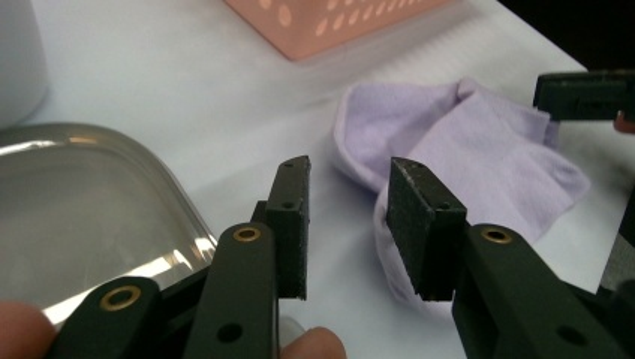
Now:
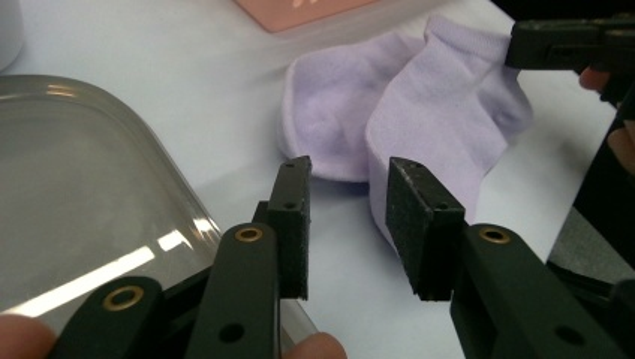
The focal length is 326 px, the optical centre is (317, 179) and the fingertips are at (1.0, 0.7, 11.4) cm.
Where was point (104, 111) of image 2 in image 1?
[124, 157]
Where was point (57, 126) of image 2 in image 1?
[76, 173]
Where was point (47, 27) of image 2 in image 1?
[71, 70]
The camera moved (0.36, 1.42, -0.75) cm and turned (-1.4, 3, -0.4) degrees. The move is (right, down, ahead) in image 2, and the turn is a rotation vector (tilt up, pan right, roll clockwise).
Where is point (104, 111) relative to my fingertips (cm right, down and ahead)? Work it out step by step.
Same point in image 1: (124, 157)
Lens distortion: small
With the camera's turn undone = (124, 157) rotated by (1.4, -3, 0.4) degrees = (100, 147)
Parallax in y = 147 - 111 = 36 px
Pixels from centre = 147 - 179 = -32 px
Depth = (focal length · move down - pixels from centre · move ahead) / parallax = (326 · 1.42 - (-32) · (-0.75)) / 36 = (462.92 - 24) / 36 = 438.92 / 36 = 12.2 cm
Right of the camera = (x - centre x) · depth / focal length = (104 - 317) · 12.2 / 326 = -8.0 cm
Down from the camera = (y - centre y) · depth / focal length = (111 - 179) · 12.2 / 326 = -2.5 cm
Offset = (right, down, depth) - fingertips = (-8.0, -2.5, 12.2) - (1.0, 0.7, 11.4) = (-9.0, -3.2, 0.8) cm
Between the fingers? no
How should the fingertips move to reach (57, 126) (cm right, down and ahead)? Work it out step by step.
Same point in image 1: (76, 173)
Lens distortion: small
With the camera's turn undone = (76, 173) rotated by (1.4, -3, 0.4) degrees = (48, 163)
Parallax in y = 163 - 126 = 37 px
Pixels from centre = 163 - 179 = -16 px
Depth = (focal length · move down - pixels from centre · move ahead) / parallax = (326 · 1.42 - (-16) · (-0.75)) / 37 = (462.92 - 12) / 37 = 450.92 / 37 = 12.2 cm
Right of the camera = (x - centre x) · depth / focal length = (57 - 317) · 12.2 / 326 = -9.7 cm
Down from the camera = (y - centre y) · depth / focal length = (126 - 179) · 12.2 / 326 = -2.0 cm
Offset = (right, down, depth) - fingertips = (-9.7, -2.0, 12.2) - (1.0, 0.7, 11.4) = (-10.7, -2.7, 0.8) cm
Between the fingers? no
